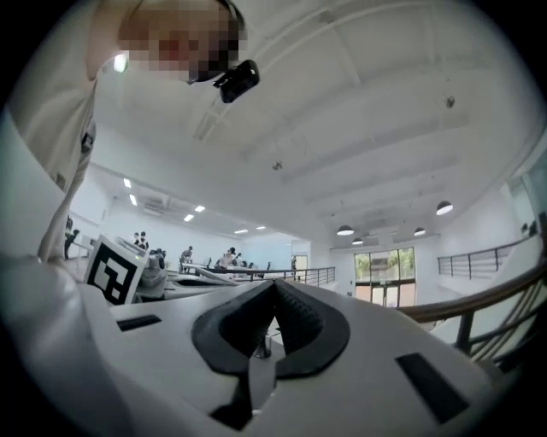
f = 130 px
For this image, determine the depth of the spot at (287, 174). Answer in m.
Maybe 3.80m.
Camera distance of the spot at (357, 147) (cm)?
It's 255cm away.
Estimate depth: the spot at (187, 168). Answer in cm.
Around 211cm.
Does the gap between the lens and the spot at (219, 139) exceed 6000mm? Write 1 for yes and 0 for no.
0
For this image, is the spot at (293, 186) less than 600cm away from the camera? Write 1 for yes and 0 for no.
1
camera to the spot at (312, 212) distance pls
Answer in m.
Roughly 5.26m from the viewpoint.
